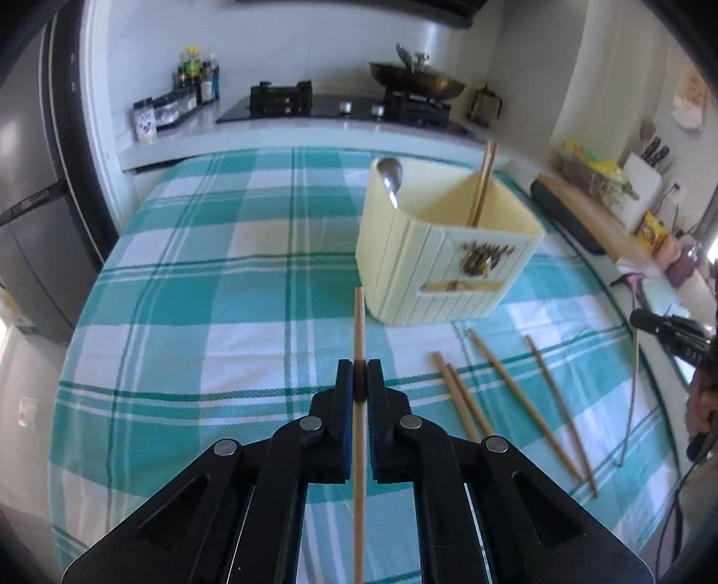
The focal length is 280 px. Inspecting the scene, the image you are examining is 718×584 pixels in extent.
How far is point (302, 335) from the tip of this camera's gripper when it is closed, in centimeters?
13.8

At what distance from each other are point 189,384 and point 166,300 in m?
0.110

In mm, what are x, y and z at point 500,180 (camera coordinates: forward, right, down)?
(611, 377, -305)

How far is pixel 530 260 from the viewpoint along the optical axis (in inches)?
15.69

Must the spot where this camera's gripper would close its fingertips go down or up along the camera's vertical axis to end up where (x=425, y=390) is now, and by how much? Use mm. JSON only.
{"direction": "down", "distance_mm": 50}

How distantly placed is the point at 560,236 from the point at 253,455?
65.5cm

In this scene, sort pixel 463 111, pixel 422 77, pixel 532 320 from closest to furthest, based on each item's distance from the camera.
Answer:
pixel 532 320
pixel 422 77
pixel 463 111

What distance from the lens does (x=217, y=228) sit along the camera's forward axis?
34.5 centimetres

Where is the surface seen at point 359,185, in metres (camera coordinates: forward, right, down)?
(0.467, 0.005, -0.199)

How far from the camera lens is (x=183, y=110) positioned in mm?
553

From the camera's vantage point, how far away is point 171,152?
465 mm

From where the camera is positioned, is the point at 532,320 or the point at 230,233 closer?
the point at 532,320

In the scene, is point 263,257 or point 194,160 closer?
point 263,257

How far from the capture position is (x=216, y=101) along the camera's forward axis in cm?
74.3

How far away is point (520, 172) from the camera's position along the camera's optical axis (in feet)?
1.941

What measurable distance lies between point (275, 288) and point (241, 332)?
0.064 m

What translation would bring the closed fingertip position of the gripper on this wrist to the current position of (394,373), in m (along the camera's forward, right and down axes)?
(0.115, 0.035, 0.035)

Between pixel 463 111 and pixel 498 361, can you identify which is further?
pixel 463 111

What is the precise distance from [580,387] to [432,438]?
33.2 centimetres

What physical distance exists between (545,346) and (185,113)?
0.998 metres

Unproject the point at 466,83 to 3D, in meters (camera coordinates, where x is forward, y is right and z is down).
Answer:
(0.882, 0.487, -0.943)

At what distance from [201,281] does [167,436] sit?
0.175 meters

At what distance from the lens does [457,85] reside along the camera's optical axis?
624mm

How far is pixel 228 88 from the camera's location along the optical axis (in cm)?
77.1

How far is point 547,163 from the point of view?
70.7 centimetres

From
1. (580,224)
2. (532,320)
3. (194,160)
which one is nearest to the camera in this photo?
(532,320)

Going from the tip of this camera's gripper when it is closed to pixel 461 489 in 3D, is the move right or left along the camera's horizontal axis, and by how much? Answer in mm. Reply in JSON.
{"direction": "right", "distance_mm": 23}
